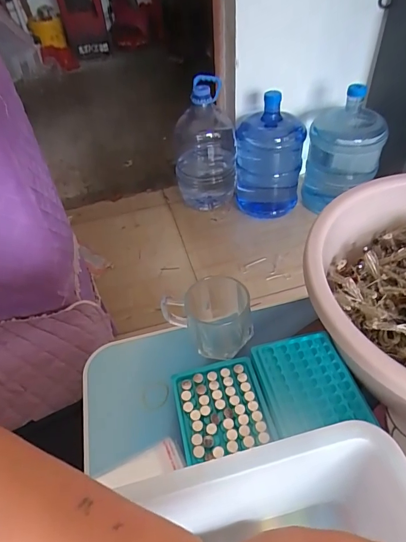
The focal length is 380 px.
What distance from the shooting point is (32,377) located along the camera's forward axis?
21.56 inches

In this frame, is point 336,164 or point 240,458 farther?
point 336,164

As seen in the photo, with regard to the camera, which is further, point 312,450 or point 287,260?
point 287,260

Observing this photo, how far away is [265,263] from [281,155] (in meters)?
0.362

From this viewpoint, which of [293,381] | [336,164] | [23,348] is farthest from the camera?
[336,164]

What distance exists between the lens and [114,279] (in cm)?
125.9

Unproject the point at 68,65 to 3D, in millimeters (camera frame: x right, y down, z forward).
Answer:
(-796, -1212, 2225)

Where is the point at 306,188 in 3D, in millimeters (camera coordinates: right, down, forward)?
(405, -322, 1472)

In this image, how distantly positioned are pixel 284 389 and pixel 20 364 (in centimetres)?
39.4

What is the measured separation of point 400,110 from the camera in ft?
4.353

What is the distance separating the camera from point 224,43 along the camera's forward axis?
1.627 m

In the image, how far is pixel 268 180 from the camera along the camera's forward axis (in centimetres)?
138.3

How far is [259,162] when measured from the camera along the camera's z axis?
1.346m

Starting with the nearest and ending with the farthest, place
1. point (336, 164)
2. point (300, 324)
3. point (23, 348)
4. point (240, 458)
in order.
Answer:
point (240, 458), point (300, 324), point (23, 348), point (336, 164)

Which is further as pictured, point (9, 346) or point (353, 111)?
point (353, 111)

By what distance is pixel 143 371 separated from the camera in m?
0.513

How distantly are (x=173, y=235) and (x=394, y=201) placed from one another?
0.963 meters

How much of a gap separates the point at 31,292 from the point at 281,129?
97.4 cm

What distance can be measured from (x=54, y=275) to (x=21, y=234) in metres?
0.086

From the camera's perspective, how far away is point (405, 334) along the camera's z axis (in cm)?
39.9

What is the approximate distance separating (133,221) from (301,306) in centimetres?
109.1

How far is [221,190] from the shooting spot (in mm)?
1452

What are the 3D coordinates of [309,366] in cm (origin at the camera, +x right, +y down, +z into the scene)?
(11.6, 10.4, 41.1)
